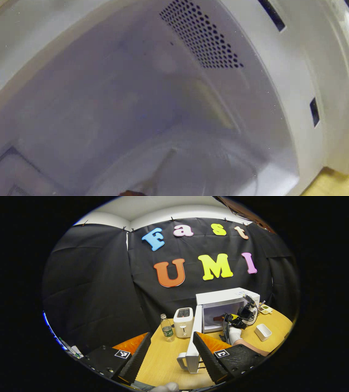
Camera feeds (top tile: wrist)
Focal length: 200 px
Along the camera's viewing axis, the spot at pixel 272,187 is 16cm out.
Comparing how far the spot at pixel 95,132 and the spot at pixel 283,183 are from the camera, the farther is the spot at pixel 95,132.
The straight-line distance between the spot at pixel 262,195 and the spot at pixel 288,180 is 3cm.
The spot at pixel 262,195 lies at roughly 16cm from the camera.
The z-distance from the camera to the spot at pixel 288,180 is 15cm.
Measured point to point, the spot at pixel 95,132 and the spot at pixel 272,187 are 24cm apart.
